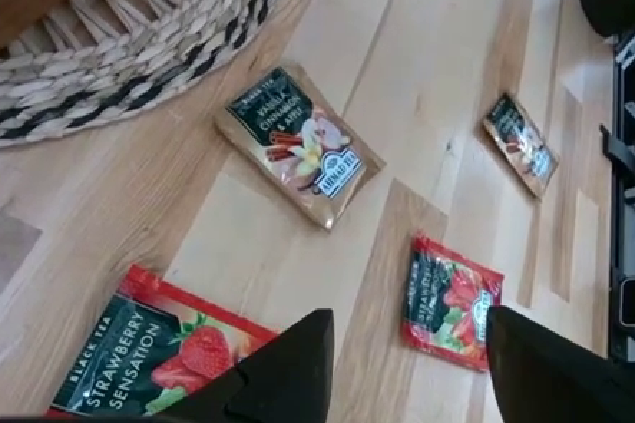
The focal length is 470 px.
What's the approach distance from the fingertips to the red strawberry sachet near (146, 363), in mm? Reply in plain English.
About 50 millimetres along the axis.
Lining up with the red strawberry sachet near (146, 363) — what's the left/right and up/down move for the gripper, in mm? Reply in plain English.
Correction is 93 millimetres left and 43 millimetres down.
